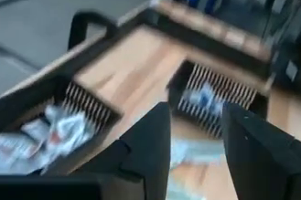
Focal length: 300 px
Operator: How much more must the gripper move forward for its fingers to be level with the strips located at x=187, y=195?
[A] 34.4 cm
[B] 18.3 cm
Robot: [B] 18.3 cm
